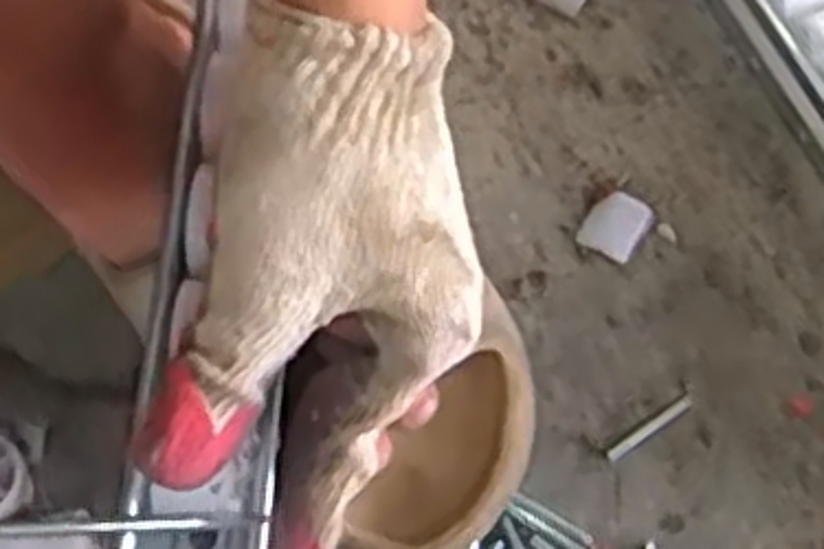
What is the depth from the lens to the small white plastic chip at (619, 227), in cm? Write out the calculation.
Opposite edges: (635, 197), (597, 253)
True span parallel to the image plane ≈ 2.6 cm
Span in pixels = √((635 - 597)² + (253 - 197)²) = 68 px
Focal length ≈ 1340 px
Distance from the camera = focal length × true span / span in pixels = 1340 × 2.6 / 68 = 51.2 cm
